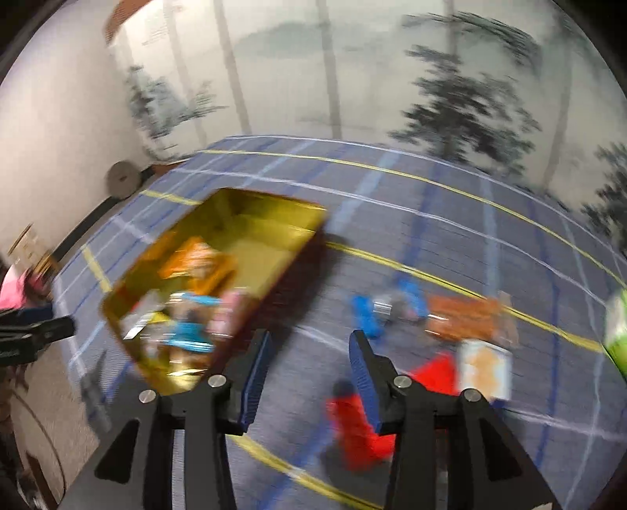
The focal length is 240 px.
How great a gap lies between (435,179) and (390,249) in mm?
215

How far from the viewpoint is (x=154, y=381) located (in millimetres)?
148

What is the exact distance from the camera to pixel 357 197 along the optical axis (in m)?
0.342

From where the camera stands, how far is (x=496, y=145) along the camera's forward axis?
0.601 m

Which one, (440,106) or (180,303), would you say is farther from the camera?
(440,106)

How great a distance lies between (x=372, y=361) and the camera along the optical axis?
88mm

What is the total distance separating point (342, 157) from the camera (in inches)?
17.58

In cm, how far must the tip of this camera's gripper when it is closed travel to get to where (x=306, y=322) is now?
8.8

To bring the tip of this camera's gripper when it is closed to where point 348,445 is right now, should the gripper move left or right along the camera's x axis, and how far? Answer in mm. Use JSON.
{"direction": "right", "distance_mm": 28}

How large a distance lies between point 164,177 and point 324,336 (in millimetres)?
610

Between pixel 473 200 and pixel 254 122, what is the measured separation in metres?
1.142

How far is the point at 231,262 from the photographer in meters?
0.265

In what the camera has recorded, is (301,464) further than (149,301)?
No

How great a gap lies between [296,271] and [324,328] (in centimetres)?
5.8

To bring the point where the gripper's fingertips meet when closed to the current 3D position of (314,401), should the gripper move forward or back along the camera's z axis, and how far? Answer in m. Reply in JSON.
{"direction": "forward", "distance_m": 0.038}

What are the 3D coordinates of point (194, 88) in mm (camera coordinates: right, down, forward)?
(-695, -1107, 1023)

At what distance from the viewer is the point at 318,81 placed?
0.791 m

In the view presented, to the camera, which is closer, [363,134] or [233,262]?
[233,262]

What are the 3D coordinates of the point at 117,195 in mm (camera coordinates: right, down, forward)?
(-2239, -893, 2053)

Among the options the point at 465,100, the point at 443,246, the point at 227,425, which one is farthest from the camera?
the point at 465,100

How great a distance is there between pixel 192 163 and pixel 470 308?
0.690 meters

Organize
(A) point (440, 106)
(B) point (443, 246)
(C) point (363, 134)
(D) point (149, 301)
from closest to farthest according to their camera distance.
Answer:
(D) point (149, 301)
(B) point (443, 246)
(A) point (440, 106)
(C) point (363, 134)

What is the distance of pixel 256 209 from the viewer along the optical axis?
1.032 feet

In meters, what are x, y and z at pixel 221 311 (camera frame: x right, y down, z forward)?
(-0.075, 0.034, 0.195)

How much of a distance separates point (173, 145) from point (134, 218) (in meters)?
1.530

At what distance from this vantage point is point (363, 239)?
280 millimetres

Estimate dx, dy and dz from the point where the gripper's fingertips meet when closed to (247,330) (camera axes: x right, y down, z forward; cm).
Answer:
(-4.9, 0.9, 4.8)
